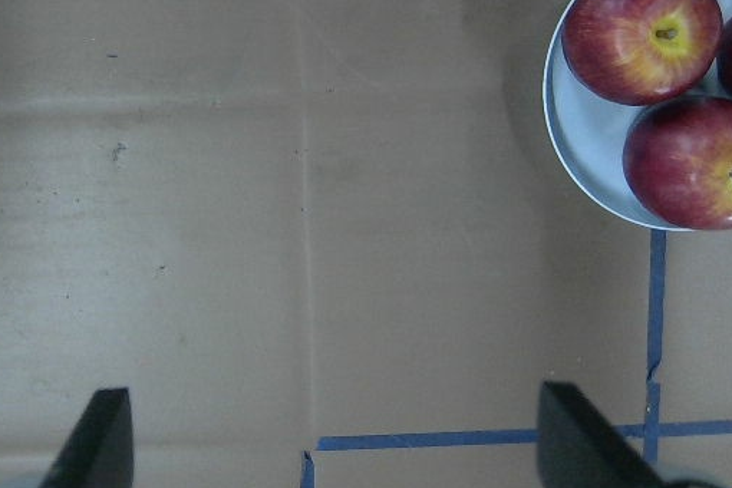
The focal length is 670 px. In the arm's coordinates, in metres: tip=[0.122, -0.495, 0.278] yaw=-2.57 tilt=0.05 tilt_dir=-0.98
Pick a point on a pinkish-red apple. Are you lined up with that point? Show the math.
Pinkish-red apple: at (643, 25)
Where the gripper would land: (304, 227)
Error right in the image ≈ 0.180 m
Error up in the image ≈ 0.116 m
Image right, in the arm's axes = (cos(yaw), sin(yaw)) = (cos(-2.57), sin(-2.57)) = (-0.841, -0.541)
Image up, in the arm's axes = (-sin(yaw), cos(yaw)) = (0.541, -0.841)
Move = error right * image right + error up * image up = 0.180 * (-0.841, -0.541) + 0.116 * (0.541, -0.841) = (-0.089, -0.195) m
Target = tip + move = (0.122, -0.495) + (-0.089, -0.195) = (0.033, -0.690) m
Distance to move = sqrt((-0.089)^2 + (-0.195)^2) = 0.214 m
Lined up (within 0.02 m)? 0.214 >= 0.02, so no
